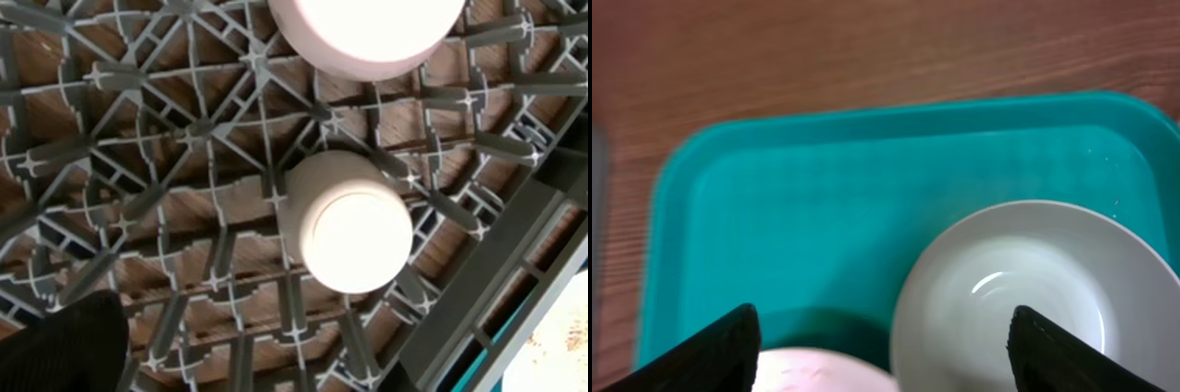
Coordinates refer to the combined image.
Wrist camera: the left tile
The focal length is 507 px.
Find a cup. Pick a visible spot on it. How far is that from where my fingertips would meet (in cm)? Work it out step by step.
Where the fingertips would meet: pixel (364, 320), depth ≈ 9.5 cm
Cup: pixel (349, 226), depth ≈ 24.2 cm
Ahead = object depth - fingertip depth = 24.2 - 9.5 = 14.7 cm
Right of the fingertips ≈ -0.9 cm
Down from the fingertips ≈ 0.7 cm
Total distance = sqrt(ahead^2 + right^2 + down^2) = sqrt(14.7^2 + (-0.9)^2 + 0.7^2) = 14.7 cm
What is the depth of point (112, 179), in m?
0.315
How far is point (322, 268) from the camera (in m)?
0.242
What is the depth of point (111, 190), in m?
0.320
